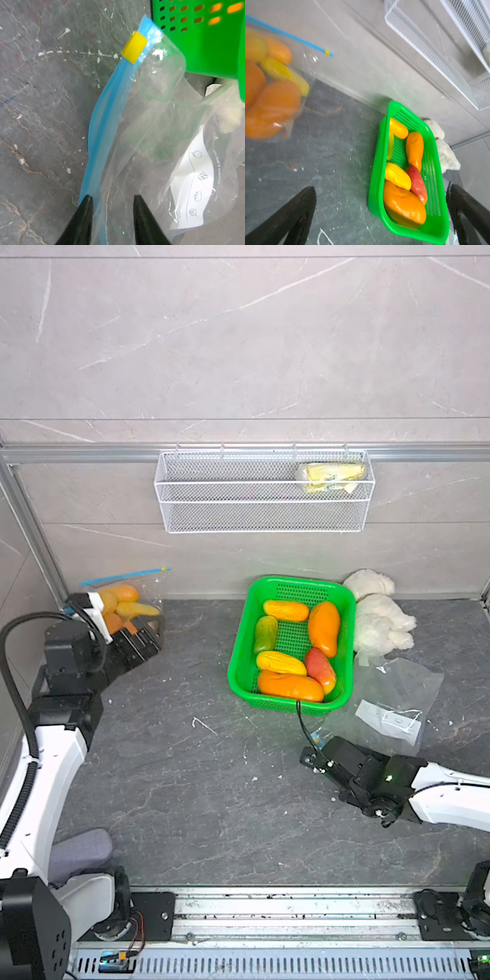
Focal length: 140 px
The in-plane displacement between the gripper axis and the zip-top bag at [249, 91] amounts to 23 centimeters left and 2 centimeters up.
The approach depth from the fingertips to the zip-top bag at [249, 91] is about 17 centimeters.
